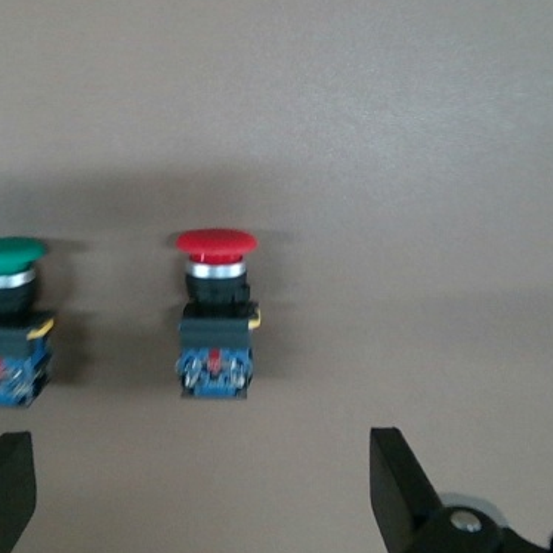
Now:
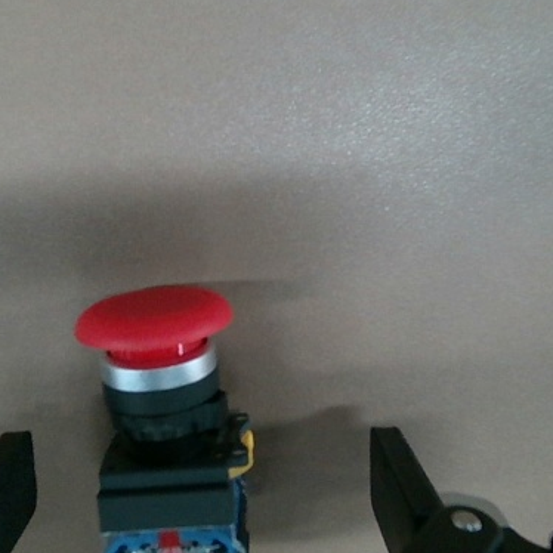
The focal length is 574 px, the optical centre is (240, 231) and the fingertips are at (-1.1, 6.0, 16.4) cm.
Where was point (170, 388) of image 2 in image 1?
[220, 277]
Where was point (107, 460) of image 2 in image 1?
[183, 313]
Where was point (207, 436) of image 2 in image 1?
[239, 305]
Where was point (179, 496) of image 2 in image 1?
[222, 332]
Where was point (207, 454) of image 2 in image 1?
[237, 314]
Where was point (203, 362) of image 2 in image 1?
[239, 268]
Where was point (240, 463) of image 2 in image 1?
[254, 320]
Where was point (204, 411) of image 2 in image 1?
[239, 292]
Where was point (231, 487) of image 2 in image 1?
[248, 331]
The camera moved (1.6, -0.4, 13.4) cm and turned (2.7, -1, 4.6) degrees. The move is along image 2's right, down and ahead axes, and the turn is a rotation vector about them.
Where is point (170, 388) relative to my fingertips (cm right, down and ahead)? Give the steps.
Match in image 1: (220, 277)
Lens distortion: small
Without the rotation = (220, 277) rotated by (-2.7, 1, -4.6) degrees = (235, 305)
Disparity in y = 305 − 388 = -83 px
Pixels from centre = 305 − 231 = 74 px
Depth = (focal length × move down − pixels from centre × move ahead) ÷ disparity = (574 × (-0.4) − 74 × 13.4) ÷ (-83) = (-229.6 − 991.6) ÷ (-83) = -1221.2 ÷ (-83) = 14.7 cm
Right of the camera = (x − centre x) × depth ÷ focal length = (170 − 240) × 14.7 ÷ 574 = -1.8 cm
Down from the camera = (y − centre y) × depth ÷ focal length = (388 − 231) × 14.7 ÷ 574 = 4.0 cm
Offset = (right, down, depth) − fingertips = (-1.8, 4.0, 14.7) − (-1.1, 6.0, 16.4) = (-0.7, -2.0, -1.7) cm
Between the fingers? no
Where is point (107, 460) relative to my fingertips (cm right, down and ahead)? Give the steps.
Match in image 1: (183, 313)
Lens distortion: small
Without the rotation = (183, 313) rotated by (-2.7, 1, -4.6) degrees = (201, 345)
Disparity in y = 345 − 460 = -115 px
Pixels from centre = 345 − 231 = 114 px
Depth = (focal length × move down − pixels from centre × move ahead) ÷ disparity = (574 × (-0.4) − 114 × 13.4) ÷ (-115) = (-229.6 − 1527.6) ÷ (-115) = -1757.2 ÷ (-115) = 15.3 cm
Right of the camera = (x − centre x) × depth ÷ focal length = (107 − 240) × 15.3 ÷ 574 = -3.5 cm
Down from the camera = (y − centre y) × depth ÷ focal length = (460 − 231) × 15.3 ÷ 574 = 6.1 cm
Offset = (right, down, depth) − fingertips = (-3.5, 6.1, 15.3) − (-1.1, 6.0, 16.4) = (-2.4, 0.1, -1.1) cm
Between the fingers? maybe
